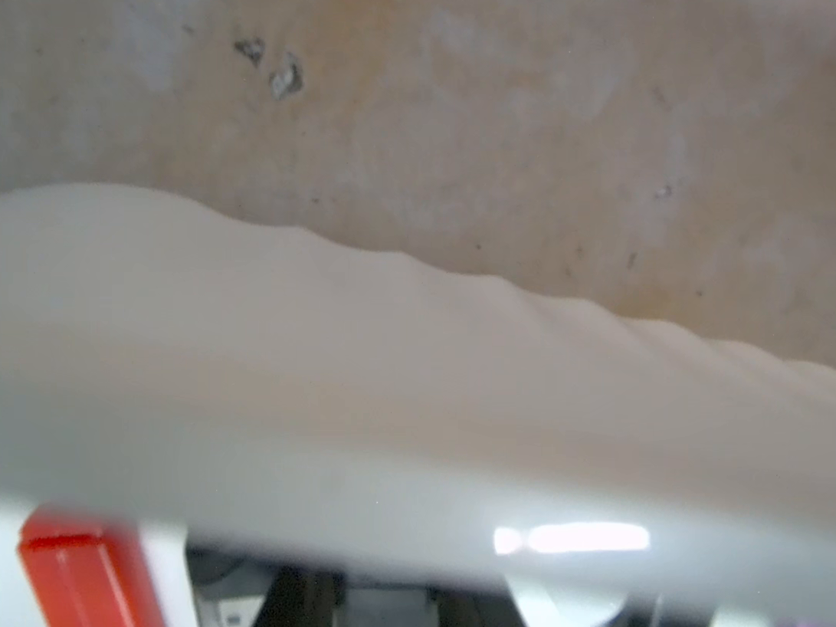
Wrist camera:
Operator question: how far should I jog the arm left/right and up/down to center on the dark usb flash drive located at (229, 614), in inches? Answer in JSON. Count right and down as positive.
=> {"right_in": -1.3, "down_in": 0.5}
